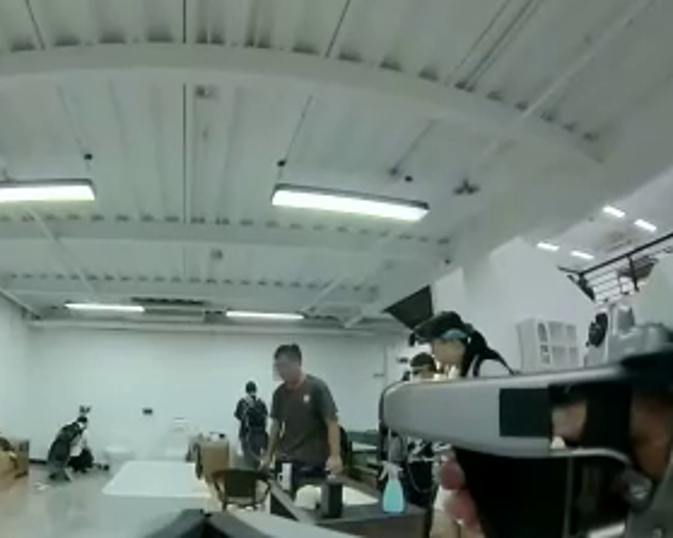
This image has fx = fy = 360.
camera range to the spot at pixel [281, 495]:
161.0 cm.
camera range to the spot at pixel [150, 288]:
430.6 cm.
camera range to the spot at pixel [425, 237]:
414.4 cm.
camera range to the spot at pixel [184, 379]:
450.7 cm.
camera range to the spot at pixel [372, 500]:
143.7 cm.
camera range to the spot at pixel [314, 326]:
547.8 cm.
